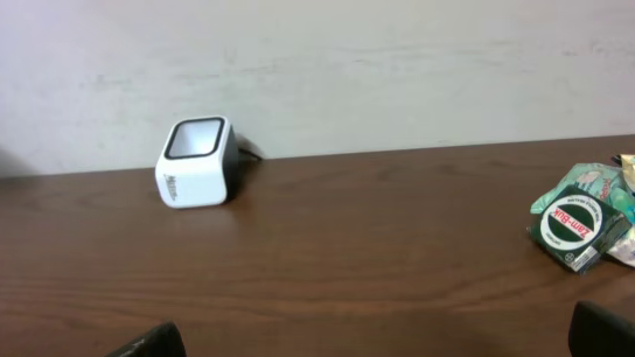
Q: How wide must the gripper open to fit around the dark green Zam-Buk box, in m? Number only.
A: 0.063
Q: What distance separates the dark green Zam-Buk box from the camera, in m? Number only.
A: 0.336
